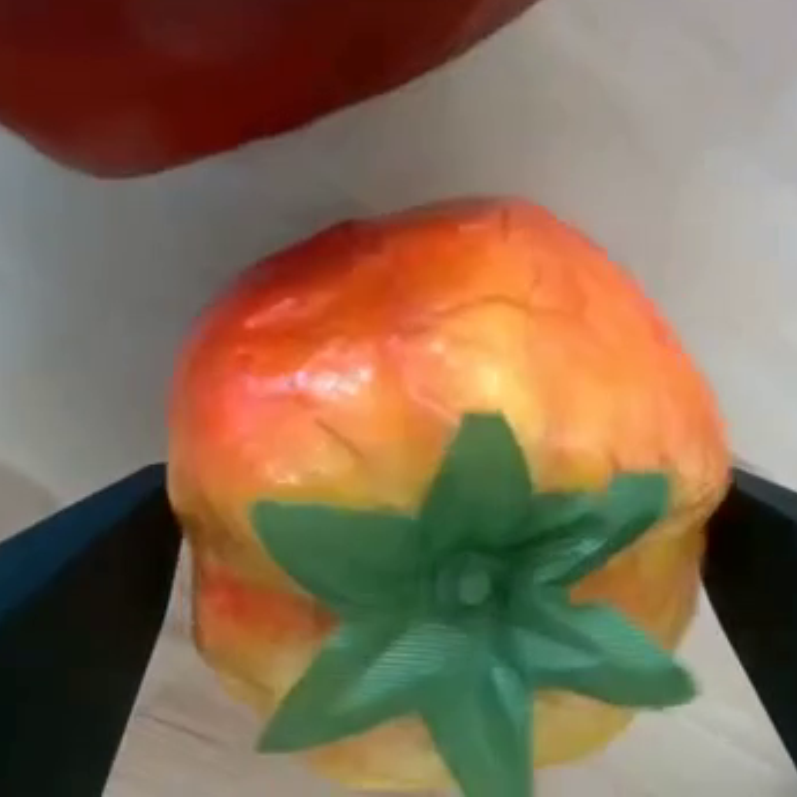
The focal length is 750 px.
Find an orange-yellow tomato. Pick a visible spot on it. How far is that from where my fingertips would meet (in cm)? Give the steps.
Where the fingertips would meet: pixel (458, 511), depth ≈ 10.9 cm
Orange-yellow tomato: pixel (449, 310), depth ≈ 7.8 cm
Ahead = object depth - fingertip depth = 7.8 - 10.9 = -3.1 cm
Right of the fingertips ≈ -0.4 cm
Down from the fingertips ≈ -2.6 cm
Total distance = √(ahead² + right² + down²) = √((-3.1)² + (-0.4)² + (-2.6)²) = 4.1 cm
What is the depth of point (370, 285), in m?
0.08
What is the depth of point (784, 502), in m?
0.09
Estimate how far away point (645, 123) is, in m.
0.13
